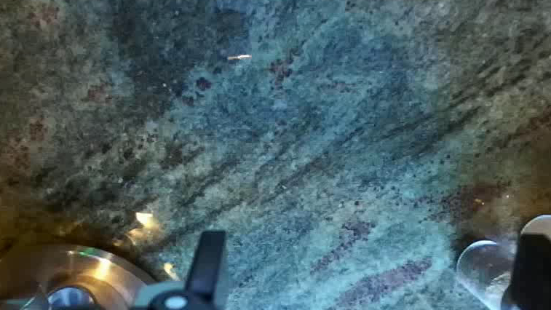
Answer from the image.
Estimate, in the real 3D scene, the distance from the surface at x=439, y=13 to the surface at x=366, y=223. Give it in meters. Return JSON. Answer: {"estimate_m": 0.164}
Measure how far the surface at x=419, y=186 and the surface at x=41, y=105 are from each other. Give it in meters. Return JSON. Answer: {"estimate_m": 0.288}
what depth is the surface at x=419, y=186 at
Give it in meters. Return JSON. Answer: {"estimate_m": 0.415}
How far into the scene is the surface at x=367, y=217, counting from the camera, in meters? Return JSON. Answer: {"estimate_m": 0.414}
Range to the surface at x=284, y=181, in meters? Return JSON. Answer: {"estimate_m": 0.406}
Checking: how far is the surface at x=439, y=13 from my camera right now, in meters? Return JSON. Answer: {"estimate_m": 0.398}
